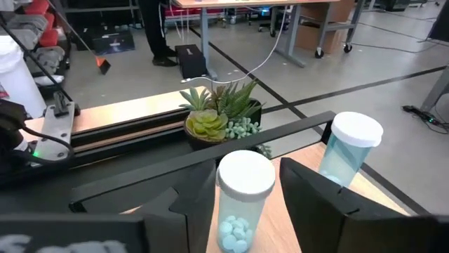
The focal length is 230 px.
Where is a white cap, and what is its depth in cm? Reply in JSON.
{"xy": [245, 173], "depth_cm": 9.7}
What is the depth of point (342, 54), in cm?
325.0
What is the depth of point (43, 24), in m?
2.179
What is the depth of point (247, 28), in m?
4.242
